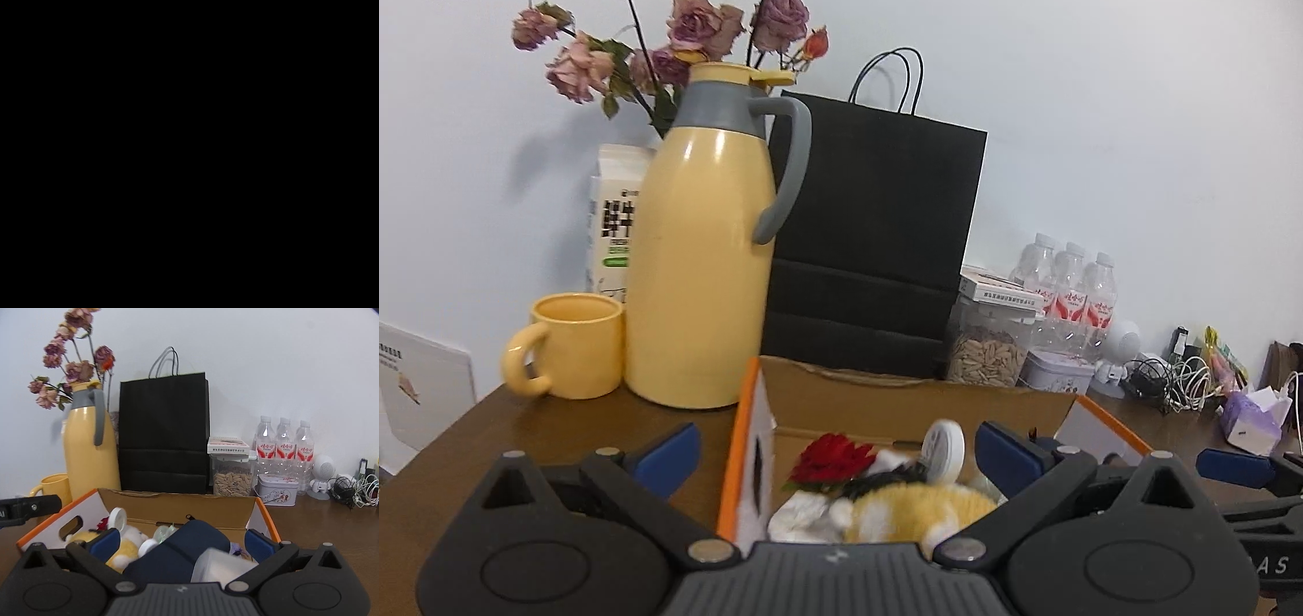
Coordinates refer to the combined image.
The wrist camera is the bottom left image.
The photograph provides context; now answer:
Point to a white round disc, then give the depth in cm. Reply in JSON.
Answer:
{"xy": [117, 517], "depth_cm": 22.4}

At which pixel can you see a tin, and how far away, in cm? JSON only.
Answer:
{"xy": [277, 489], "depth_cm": 43.9}

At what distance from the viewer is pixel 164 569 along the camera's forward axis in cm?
17.5

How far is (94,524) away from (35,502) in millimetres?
225

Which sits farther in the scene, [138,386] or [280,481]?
[138,386]

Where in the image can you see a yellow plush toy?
(123,553)

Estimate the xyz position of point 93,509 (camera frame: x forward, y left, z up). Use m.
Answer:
(0.334, 0.189, -0.091)

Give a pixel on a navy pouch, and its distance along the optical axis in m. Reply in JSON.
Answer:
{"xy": [183, 546], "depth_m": 0.202}

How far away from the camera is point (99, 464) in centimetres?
40.5

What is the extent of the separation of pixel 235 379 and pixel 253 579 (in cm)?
56.9

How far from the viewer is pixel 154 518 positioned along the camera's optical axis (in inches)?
14.21

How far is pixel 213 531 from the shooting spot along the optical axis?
0.233 meters

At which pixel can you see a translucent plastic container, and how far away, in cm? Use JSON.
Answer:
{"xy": [221, 564], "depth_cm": 15.4}

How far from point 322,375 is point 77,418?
710 mm

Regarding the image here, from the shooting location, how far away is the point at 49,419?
68.7 cm

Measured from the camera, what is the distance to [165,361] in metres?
0.556

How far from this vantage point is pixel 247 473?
0.459 metres

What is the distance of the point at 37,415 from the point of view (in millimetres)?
699

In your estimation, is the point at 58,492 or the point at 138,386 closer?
the point at 58,492

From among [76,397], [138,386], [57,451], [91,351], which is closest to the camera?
[76,397]

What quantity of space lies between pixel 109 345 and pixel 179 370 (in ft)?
0.979

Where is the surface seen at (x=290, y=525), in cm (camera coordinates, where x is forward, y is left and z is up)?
(34.9, -21.4, -12.8)

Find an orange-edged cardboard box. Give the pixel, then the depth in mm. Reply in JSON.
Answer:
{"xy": [265, 513], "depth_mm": 261}
